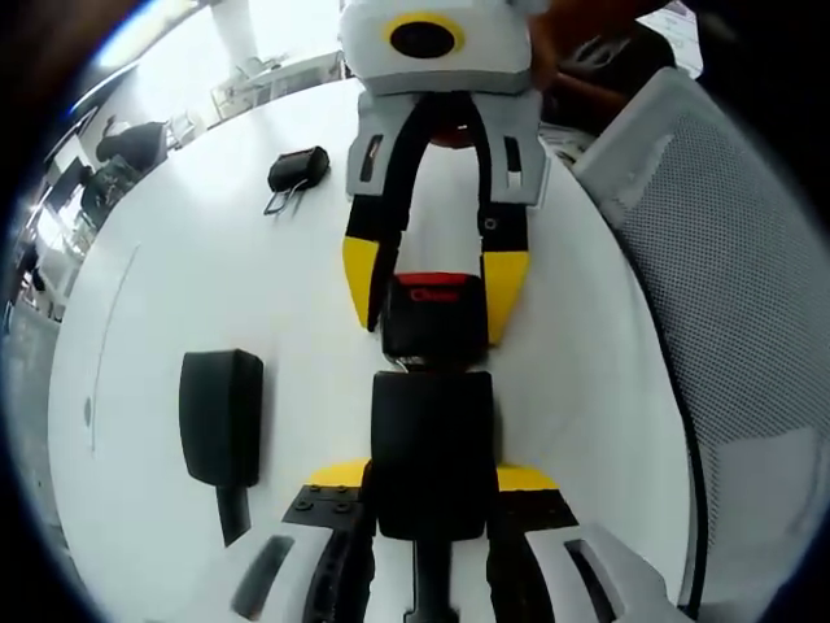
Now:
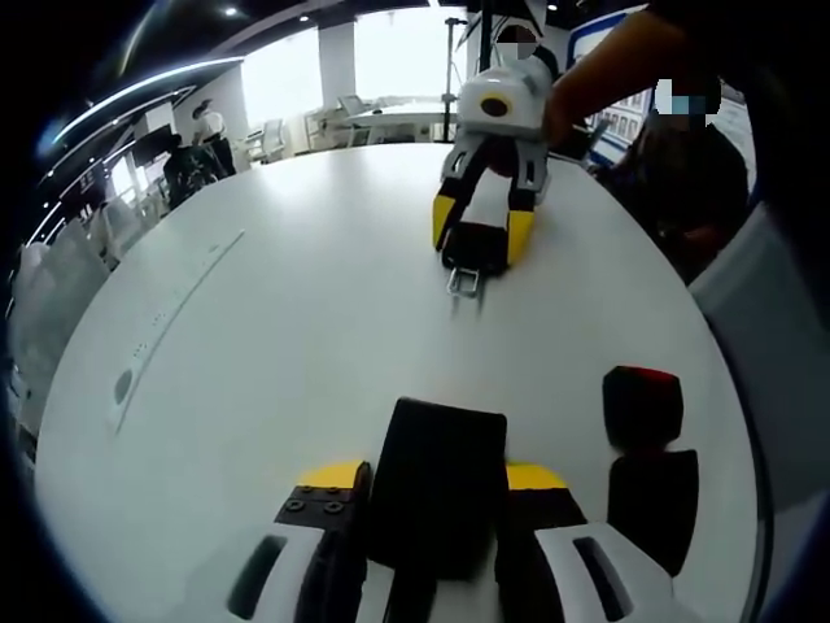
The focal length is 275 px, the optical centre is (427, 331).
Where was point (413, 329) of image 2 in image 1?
[233, 279]
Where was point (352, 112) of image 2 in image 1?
[252, 74]
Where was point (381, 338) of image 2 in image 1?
[214, 294]
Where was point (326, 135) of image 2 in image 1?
[235, 101]
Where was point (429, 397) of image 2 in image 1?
[238, 333]
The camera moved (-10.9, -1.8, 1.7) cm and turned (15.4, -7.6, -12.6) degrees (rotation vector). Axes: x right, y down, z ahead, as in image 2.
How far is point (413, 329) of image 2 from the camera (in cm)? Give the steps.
Match in image 1: (233, 279)
Lens distortion: too large to triangulate
Estimated depth: about 18.2 cm
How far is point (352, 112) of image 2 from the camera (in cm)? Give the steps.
Match in image 1: (252, 74)
Lens distortion: too large to triangulate
Estimated depth: about 163.8 cm
